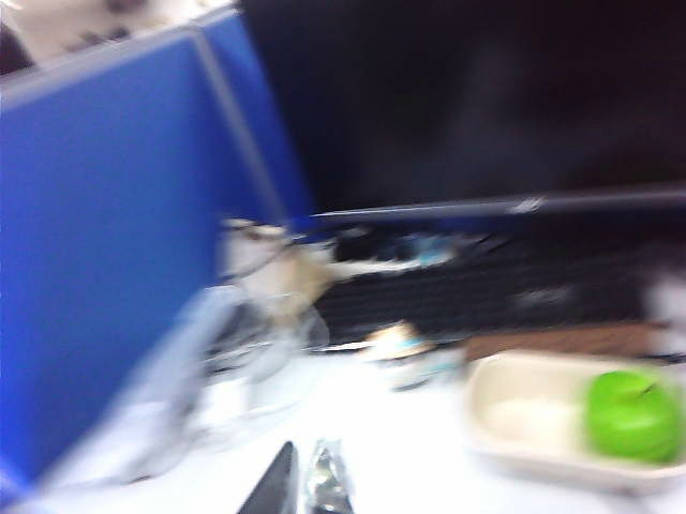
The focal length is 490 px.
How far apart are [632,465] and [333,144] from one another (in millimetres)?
469

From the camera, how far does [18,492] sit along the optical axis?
59.5 centimetres

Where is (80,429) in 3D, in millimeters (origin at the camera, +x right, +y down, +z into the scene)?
(-366, 238, 669)

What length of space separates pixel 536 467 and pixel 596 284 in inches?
9.36

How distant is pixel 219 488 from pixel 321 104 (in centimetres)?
46.1

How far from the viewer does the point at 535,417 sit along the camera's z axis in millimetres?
470

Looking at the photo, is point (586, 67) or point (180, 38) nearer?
point (586, 67)

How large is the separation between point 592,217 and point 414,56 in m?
0.300

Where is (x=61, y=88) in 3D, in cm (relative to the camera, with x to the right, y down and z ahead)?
(-38.3, -22.3, 65.3)

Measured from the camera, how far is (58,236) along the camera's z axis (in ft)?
2.126

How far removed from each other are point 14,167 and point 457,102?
538 millimetres

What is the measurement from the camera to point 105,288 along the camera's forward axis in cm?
70.4

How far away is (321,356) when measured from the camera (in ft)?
2.194

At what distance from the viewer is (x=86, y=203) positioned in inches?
26.79

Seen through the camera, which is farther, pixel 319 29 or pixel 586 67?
pixel 319 29

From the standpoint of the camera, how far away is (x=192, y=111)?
0.834m

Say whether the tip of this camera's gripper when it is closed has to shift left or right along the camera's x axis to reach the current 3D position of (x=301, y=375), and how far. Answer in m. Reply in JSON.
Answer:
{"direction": "left", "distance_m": 0.054}

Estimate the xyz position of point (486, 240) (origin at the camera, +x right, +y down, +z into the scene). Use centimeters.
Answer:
(20.8, -2.3, 74.2)

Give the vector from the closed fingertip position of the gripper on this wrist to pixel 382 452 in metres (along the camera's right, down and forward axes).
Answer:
(0.043, 0.165, 0.407)

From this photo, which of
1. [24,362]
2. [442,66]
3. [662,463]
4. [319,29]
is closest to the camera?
[662,463]

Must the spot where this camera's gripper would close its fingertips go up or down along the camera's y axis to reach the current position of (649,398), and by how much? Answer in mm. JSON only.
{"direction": "down", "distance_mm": 73}

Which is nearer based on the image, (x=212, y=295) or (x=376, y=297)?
(x=376, y=297)

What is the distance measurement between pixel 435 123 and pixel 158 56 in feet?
1.612

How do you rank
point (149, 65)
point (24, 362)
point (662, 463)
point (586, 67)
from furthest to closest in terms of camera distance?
1. point (149, 65)
2. point (24, 362)
3. point (586, 67)
4. point (662, 463)

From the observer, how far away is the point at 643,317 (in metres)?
0.490

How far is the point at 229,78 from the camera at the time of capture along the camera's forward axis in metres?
0.873

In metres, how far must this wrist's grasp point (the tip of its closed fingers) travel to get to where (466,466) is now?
0.415
